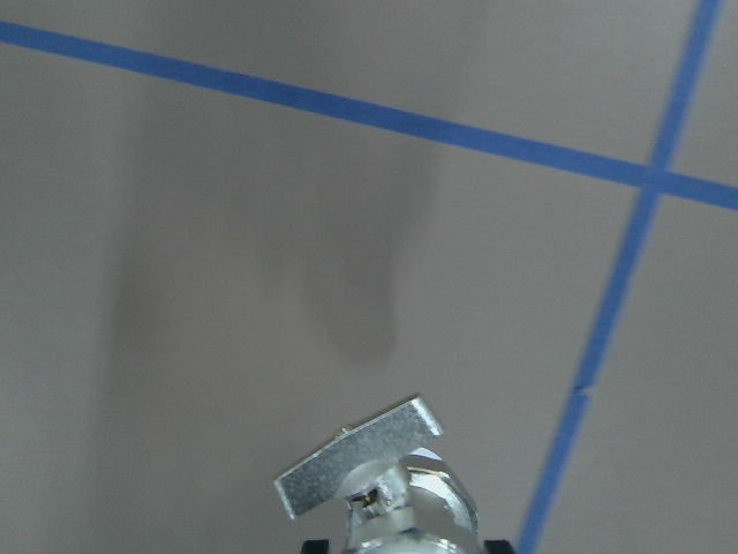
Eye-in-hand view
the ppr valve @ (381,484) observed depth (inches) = 6.3
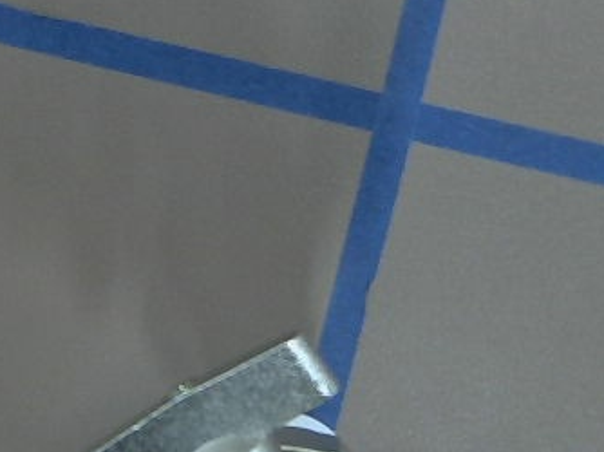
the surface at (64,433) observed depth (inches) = 8.8
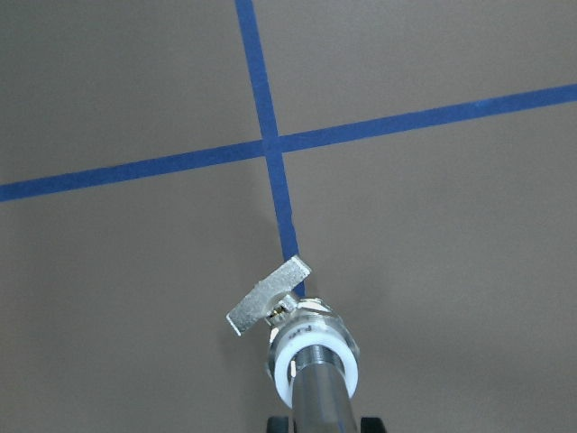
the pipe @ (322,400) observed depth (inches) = 6.1
